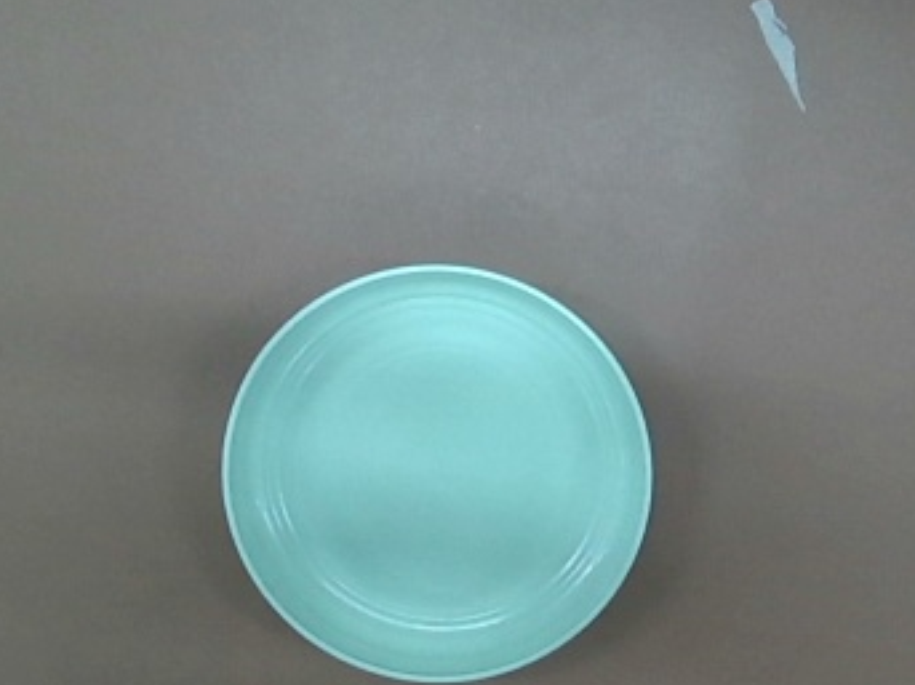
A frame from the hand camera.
The image puts the green plate at a depth of 497 mm.
The green plate is approximately 197 mm in width.
